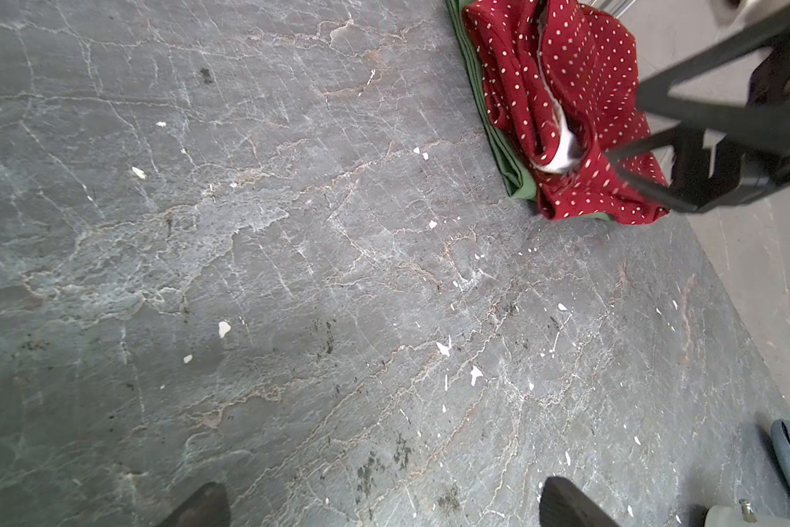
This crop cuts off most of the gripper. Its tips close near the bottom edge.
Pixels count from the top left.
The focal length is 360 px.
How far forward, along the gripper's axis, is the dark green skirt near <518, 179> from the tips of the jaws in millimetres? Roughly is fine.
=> 222
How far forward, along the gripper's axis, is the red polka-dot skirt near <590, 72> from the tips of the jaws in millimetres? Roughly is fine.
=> 298
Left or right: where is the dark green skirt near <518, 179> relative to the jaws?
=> right
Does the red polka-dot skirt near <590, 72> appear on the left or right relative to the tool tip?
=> right
